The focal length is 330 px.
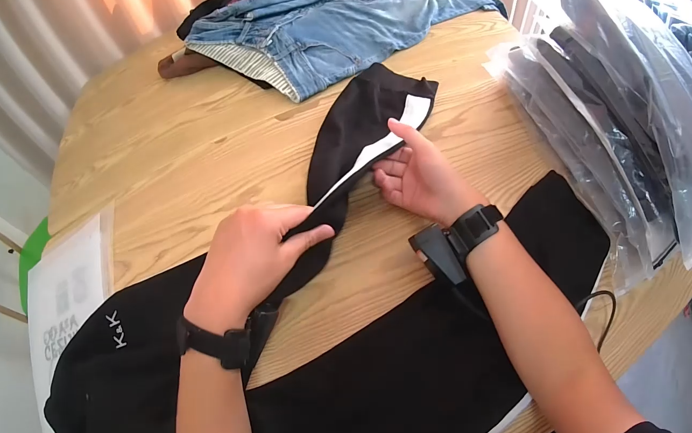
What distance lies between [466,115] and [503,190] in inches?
5.63

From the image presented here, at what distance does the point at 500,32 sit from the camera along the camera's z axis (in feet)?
1.966

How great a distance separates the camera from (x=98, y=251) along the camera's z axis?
443mm

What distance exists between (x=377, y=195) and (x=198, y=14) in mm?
596

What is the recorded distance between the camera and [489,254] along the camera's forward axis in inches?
12.47

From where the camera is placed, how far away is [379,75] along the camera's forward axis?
53.2 cm

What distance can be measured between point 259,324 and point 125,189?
40.5cm

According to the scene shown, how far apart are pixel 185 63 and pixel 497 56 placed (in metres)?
0.627

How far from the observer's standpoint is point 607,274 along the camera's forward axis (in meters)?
0.332

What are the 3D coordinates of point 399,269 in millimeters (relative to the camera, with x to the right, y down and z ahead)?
(62, 63, 382)

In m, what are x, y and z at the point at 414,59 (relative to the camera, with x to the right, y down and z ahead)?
(0.123, -0.293, 0.558)

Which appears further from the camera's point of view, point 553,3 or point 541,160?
point 541,160

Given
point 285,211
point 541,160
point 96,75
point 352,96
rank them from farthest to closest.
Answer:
point 96,75 > point 352,96 > point 541,160 > point 285,211

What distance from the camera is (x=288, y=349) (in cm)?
35.6

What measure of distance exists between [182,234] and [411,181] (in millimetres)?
330

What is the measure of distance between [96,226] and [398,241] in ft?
1.681

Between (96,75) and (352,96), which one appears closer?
(352,96)

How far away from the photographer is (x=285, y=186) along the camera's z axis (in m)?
0.457

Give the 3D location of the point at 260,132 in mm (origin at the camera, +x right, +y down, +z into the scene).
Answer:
(-140, -135, 515)

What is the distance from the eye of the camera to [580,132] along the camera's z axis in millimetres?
341

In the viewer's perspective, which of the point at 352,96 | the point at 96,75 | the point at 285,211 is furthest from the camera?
the point at 96,75

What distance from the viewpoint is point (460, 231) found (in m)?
0.331

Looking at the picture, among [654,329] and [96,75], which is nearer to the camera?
[654,329]
